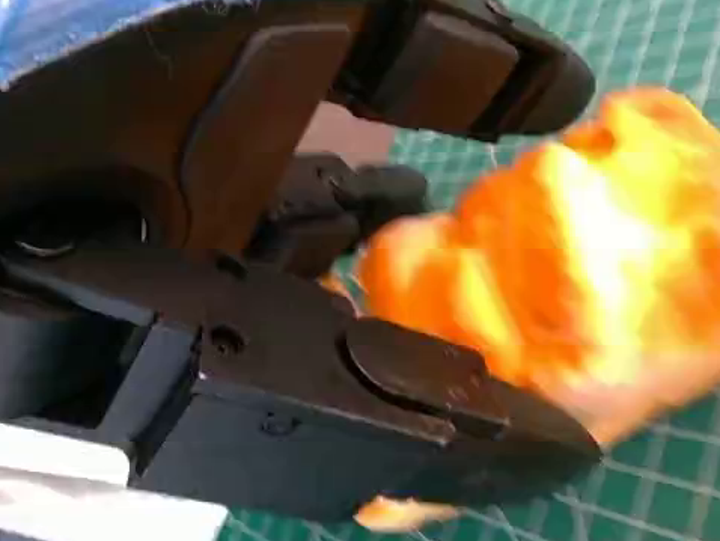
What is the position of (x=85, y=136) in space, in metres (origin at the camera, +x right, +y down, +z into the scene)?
(-0.027, -0.013, 0.057)

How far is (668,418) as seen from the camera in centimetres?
11.6

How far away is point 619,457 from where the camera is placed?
118 mm

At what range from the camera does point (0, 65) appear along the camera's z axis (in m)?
0.05

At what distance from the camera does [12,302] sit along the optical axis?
2.16 inches

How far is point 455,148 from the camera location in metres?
0.20

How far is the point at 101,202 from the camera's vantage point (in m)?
0.06

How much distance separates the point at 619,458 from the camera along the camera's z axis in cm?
11.7

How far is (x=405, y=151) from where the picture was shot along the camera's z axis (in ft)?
0.72

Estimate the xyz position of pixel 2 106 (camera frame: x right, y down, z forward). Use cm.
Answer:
(-3.1, -1.4, 5.0)

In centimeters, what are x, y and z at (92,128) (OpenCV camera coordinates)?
(-2.6, -1.4, 5.7)

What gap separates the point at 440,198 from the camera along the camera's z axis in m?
0.20
